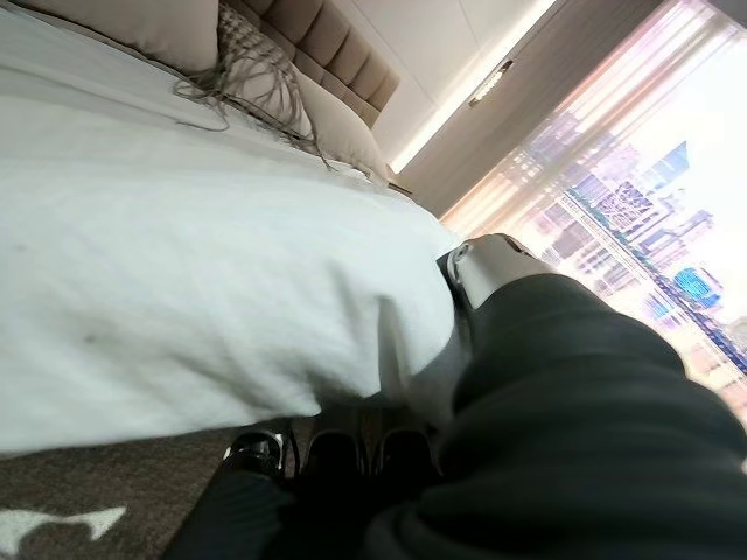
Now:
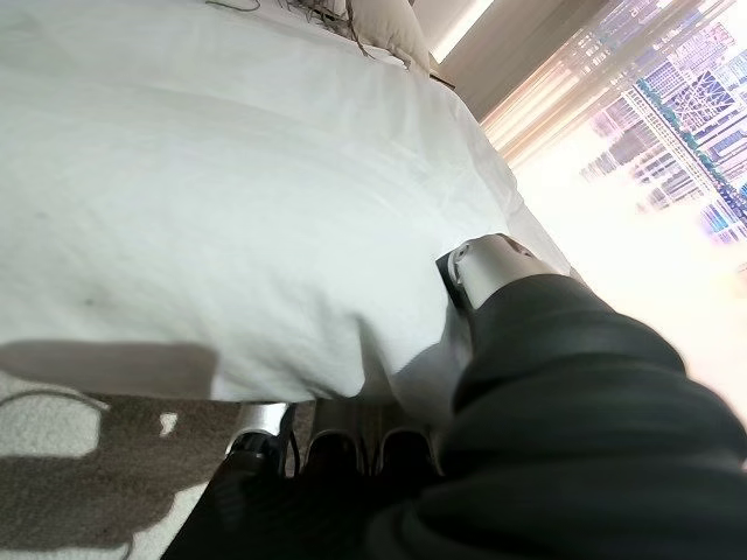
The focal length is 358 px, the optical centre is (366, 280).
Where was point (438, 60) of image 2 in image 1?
[395, 171]
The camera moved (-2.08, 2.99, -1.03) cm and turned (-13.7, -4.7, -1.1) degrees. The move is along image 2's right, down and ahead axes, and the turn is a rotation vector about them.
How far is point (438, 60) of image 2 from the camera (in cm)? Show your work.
In image 1: (395, 171)
Lens distortion: small
Corrected for the turn = (395, 171) rotated by (13.7, 4.7, 1.1) degrees = (433, 67)
Disparity in y = 67 - 60 = 7 px, too small to triangulate
Depth ≈ 287.0 cm
